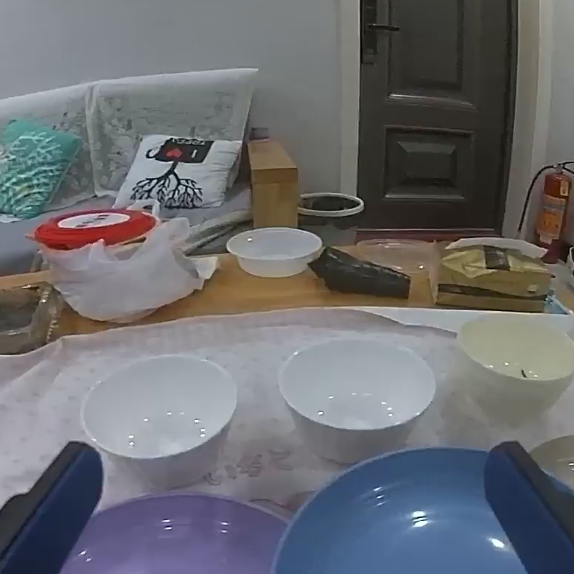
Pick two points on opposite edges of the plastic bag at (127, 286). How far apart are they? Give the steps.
Physical span ≈ 8.8 cm
Endpoints: (118, 246), (135, 319)
Span in the image = √((135 − 118)² + (319 − 246)²) = 75 px
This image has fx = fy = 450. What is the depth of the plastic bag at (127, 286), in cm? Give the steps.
Depth = focal length × physical span ÷ span in the image = 450 × 8.8 ÷ 75 = 52.8 cm
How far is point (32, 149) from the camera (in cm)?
141.2
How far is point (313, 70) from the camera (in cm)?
165.7
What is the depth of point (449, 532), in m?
0.250
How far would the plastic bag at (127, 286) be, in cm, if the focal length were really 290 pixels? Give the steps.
Depth = focal length × physical span ÷ span in the image = 290 × 8.8 ÷ 75 = 34.0 cm
